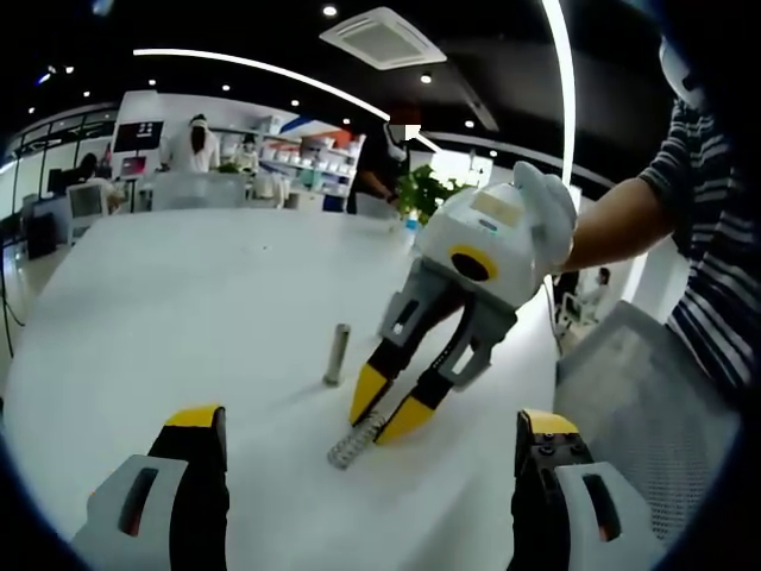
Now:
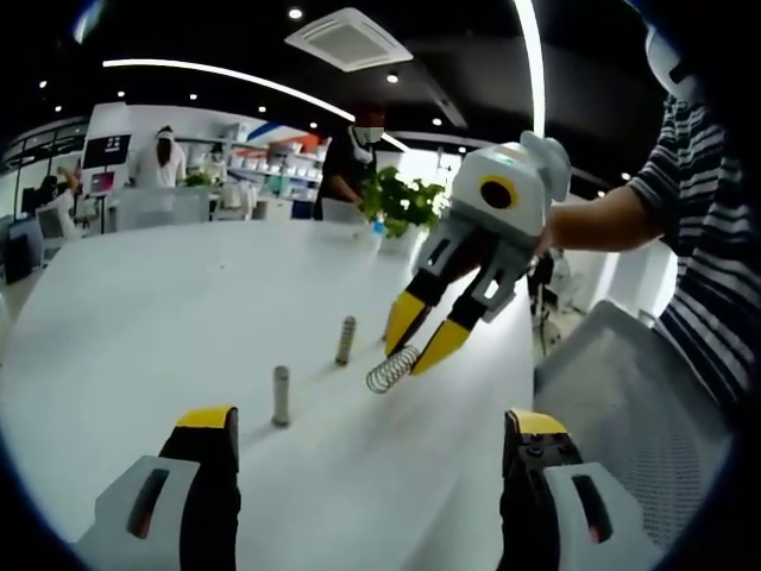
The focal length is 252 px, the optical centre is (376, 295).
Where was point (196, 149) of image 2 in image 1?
[228, 139]
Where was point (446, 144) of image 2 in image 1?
[478, 147]
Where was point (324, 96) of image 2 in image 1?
[357, 94]
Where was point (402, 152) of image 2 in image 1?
[434, 153]
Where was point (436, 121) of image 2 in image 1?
[469, 124]
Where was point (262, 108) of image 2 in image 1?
[295, 102]
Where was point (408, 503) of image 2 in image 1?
[443, 465]
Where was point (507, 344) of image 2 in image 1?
[531, 339]
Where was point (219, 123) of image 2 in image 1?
[252, 114]
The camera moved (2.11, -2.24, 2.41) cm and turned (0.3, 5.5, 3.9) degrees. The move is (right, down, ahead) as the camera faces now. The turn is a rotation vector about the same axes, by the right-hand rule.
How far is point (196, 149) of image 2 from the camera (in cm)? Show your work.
Same point in image 1: (228, 139)
Lens distortion: too large to triangulate
Depth ≈ 315.2 cm
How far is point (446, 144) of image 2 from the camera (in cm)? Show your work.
Same point in image 1: (478, 147)
Lens distortion: too large to triangulate
Depth ≈ 461.3 cm
